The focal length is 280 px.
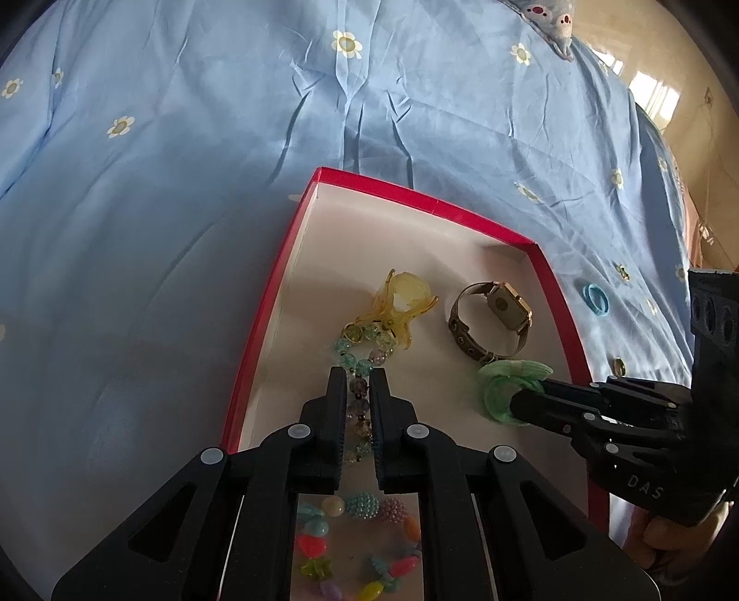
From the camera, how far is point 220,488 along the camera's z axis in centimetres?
5.5

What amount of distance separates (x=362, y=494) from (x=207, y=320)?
4.32 inches

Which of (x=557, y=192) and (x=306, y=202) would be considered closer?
(x=306, y=202)

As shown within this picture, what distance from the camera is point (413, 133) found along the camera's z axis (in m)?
0.325

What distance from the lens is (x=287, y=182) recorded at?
236 mm

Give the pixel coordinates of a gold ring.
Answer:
(619, 366)

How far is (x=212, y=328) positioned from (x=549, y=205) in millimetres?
444

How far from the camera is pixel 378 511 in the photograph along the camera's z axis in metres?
0.100

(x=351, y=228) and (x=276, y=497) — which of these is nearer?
(x=276, y=497)

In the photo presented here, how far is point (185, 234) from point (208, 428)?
0.135 m

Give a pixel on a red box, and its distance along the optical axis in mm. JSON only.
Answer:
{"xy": [259, 324], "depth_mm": 113}

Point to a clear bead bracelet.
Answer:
(365, 342)

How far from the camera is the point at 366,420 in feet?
0.403

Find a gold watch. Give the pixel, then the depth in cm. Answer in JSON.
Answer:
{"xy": [494, 319], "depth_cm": 18.7}

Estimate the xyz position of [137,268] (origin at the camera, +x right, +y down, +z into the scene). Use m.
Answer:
(-0.146, -0.024, 0.148)

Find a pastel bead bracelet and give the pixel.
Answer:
(365,546)

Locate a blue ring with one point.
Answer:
(596, 299)

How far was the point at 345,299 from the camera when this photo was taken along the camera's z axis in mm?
164

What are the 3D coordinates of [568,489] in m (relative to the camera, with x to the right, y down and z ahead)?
(0.138, 0.121, 0.116)

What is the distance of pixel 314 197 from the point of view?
20.0 cm

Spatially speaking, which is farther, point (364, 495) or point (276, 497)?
point (364, 495)

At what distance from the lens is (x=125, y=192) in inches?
7.22

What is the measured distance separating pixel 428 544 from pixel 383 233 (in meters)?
0.195
